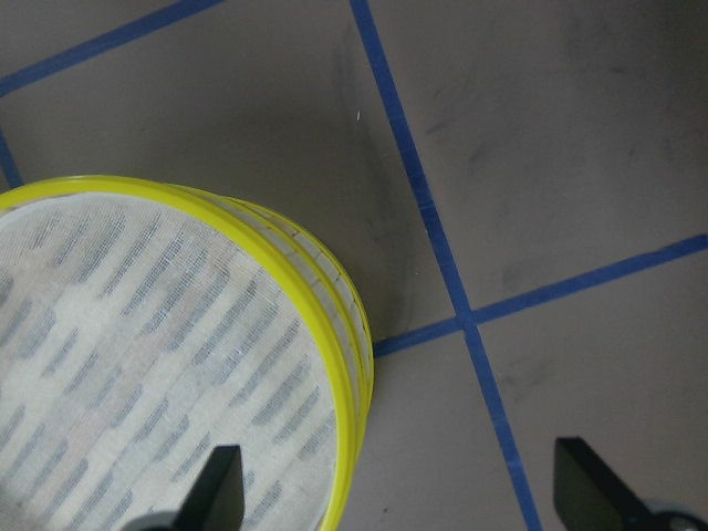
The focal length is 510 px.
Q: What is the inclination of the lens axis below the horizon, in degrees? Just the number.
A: 80
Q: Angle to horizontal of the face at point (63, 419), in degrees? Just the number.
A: 3
